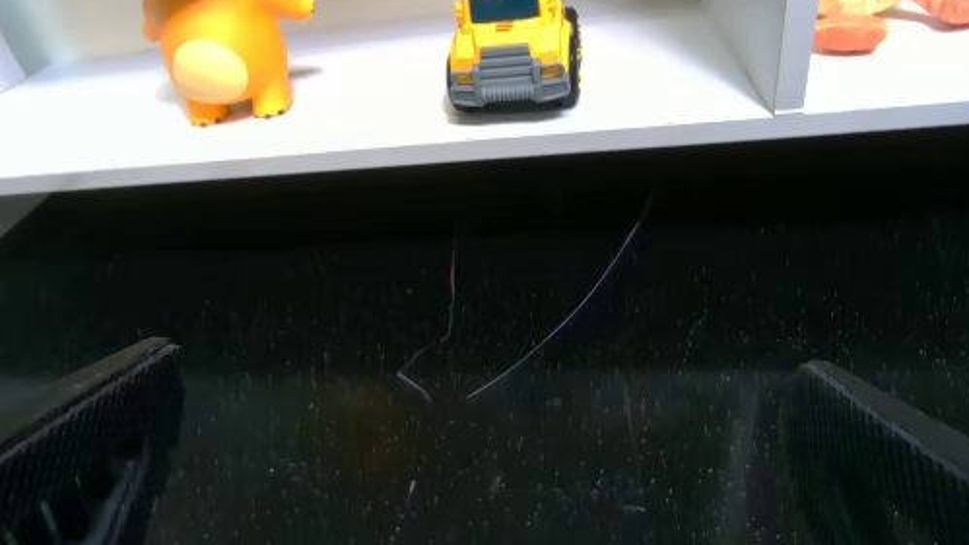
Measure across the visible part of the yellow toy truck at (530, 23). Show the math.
Real size ≈ 5.8 cm
Endpoints: (457, 23), (577, 23)
Apparent size = 577 − 457 = 120 px
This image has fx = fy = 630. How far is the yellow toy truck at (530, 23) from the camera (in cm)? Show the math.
Depth = focal length × real size / apparent size = 630 × 5.8 / 120 = 30.4 cm
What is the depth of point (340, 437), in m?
0.277
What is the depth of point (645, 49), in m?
0.359
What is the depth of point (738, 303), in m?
0.308
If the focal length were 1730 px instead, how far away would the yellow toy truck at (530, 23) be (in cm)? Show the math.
Depth = focal length × real size / apparent size = 1730 × 5.8 / 120 = 83.6 cm
